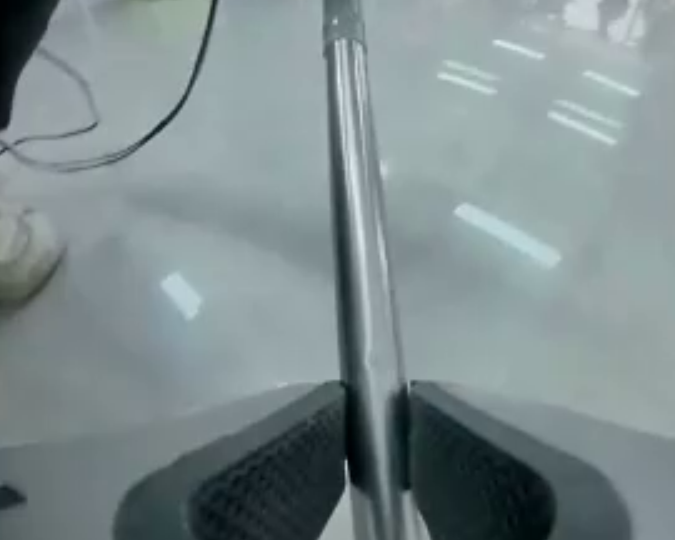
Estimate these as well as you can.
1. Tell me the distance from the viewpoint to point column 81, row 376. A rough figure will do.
Around 0.28 m.
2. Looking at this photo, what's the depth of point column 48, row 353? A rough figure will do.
Looks like 0.29 m.
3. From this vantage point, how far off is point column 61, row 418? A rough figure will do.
It's 0.26 m away.
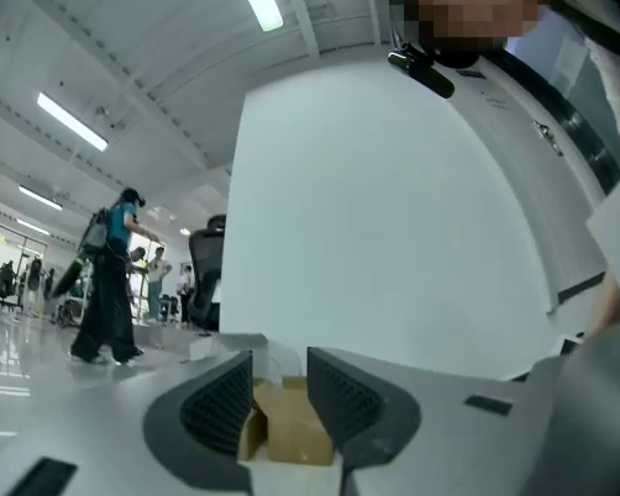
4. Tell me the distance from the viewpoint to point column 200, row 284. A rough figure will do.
Around 1.22 m.
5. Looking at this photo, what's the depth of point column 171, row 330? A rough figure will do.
Looks like 1.97 m.
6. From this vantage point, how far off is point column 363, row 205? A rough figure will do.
It's 0.79 m away.
